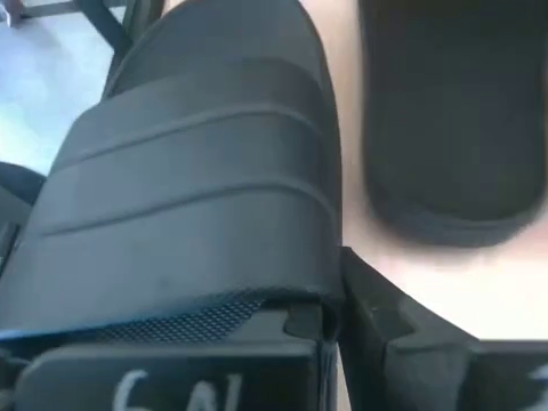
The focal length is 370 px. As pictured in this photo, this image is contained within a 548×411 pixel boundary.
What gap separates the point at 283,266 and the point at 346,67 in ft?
0.597

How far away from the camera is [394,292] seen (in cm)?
7.1

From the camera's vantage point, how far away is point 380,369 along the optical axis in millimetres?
61

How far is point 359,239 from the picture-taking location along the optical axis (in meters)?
0.185

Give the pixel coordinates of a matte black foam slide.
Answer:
(194,195)

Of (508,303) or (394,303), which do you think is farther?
(508,303)

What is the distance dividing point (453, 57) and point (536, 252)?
0.107 metres

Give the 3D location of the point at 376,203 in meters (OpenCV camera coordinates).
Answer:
(0.052, -0.001, 0.186)

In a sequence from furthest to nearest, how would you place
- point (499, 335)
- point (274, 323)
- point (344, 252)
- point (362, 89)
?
point (362, 89) → point (499, 335) → point (344, 252) → point (274, 323)

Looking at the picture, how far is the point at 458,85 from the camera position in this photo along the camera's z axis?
185 mm

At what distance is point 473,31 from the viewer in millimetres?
194

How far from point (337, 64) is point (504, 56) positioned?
9.2 centimetres

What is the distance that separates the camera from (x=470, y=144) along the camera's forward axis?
0.173m

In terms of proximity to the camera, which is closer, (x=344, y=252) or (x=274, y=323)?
(x=274, y=323)

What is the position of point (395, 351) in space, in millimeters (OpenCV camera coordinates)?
(18, 21, 53)

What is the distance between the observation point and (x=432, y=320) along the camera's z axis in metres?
0.061

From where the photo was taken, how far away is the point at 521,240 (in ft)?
0.545

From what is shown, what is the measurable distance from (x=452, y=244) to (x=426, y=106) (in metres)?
0.070
